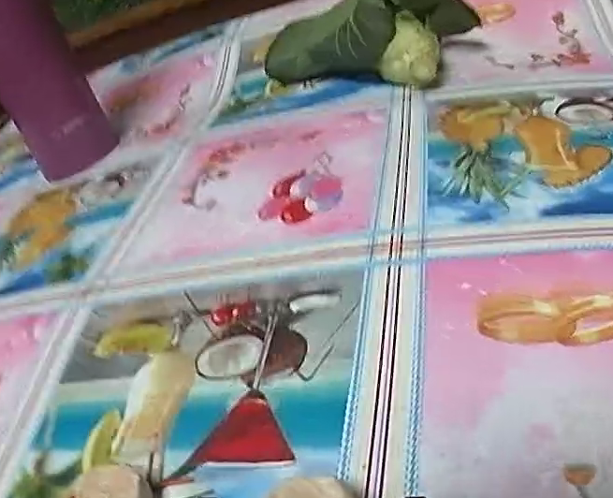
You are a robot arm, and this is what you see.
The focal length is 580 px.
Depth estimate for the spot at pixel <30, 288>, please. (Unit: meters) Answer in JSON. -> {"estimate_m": 0.286}
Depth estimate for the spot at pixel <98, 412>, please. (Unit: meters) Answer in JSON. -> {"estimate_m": 0.193}
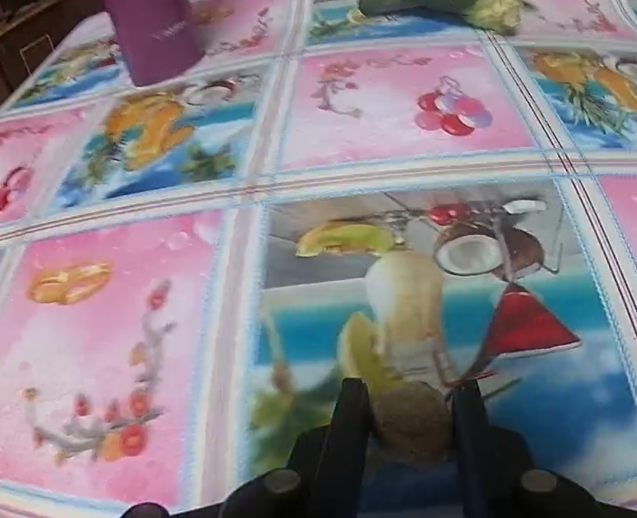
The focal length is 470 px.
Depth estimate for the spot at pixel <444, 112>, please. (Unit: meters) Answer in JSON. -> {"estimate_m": 0.228}
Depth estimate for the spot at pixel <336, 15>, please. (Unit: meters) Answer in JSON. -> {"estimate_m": 0.347}
